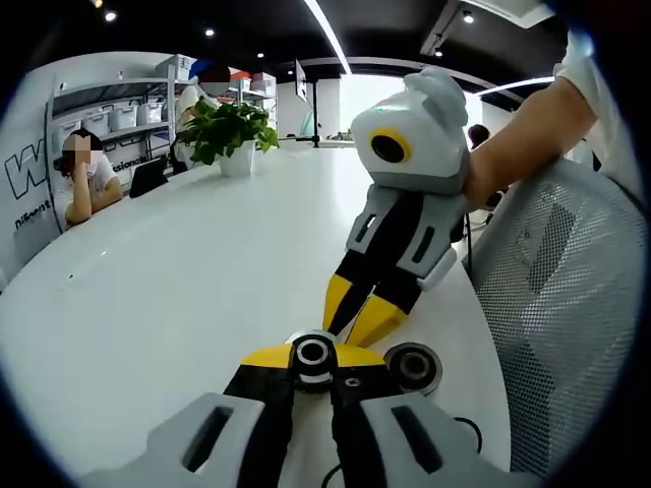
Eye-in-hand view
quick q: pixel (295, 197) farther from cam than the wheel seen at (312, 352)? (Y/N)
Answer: Y
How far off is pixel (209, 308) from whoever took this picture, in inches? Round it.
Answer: approx. 7 inches
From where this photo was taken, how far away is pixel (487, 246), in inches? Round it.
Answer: approx. 8 inches
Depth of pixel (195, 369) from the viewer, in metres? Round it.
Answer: approx. 0.12 metres
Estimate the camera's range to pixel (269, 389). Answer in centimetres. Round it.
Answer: approx. 7 centimetres
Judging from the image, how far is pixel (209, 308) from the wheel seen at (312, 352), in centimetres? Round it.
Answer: approx. 11 centimetres
